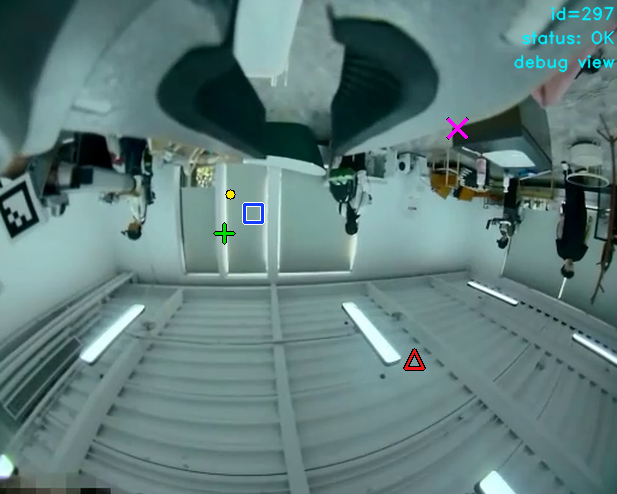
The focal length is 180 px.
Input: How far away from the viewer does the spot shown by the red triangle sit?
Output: Roughly 5.8 feet.
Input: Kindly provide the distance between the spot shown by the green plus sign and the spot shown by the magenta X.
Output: Around 10.9 feet.
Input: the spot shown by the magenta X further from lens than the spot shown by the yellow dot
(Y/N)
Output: N
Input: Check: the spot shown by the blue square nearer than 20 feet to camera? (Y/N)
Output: Y
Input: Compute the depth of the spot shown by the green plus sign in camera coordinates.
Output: The spot shown by the green plus sign sits about 10.0 feet away.
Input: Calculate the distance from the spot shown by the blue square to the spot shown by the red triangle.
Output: 10.6 feet
